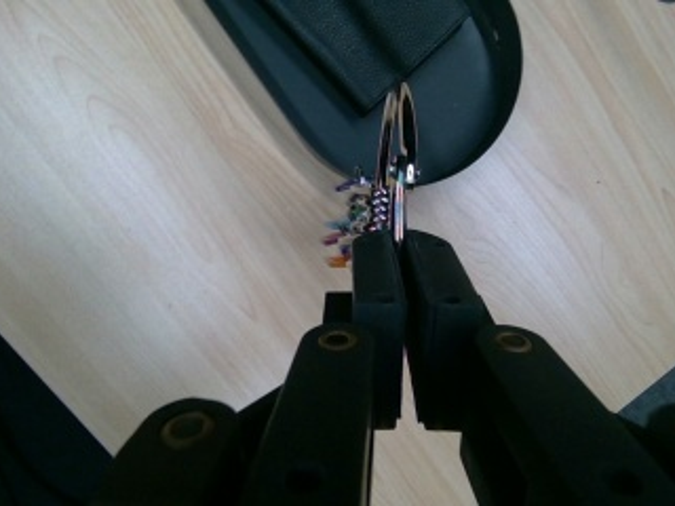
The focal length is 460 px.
[INFO] pixel (378, 135) depth from viewpoint (centimetres): 30.4
[INFO] camera-to-pixel (72, 466) distance (centimetres): 35.9
[INFO] pixel (87, 32) depth value (centimetres): 28.9
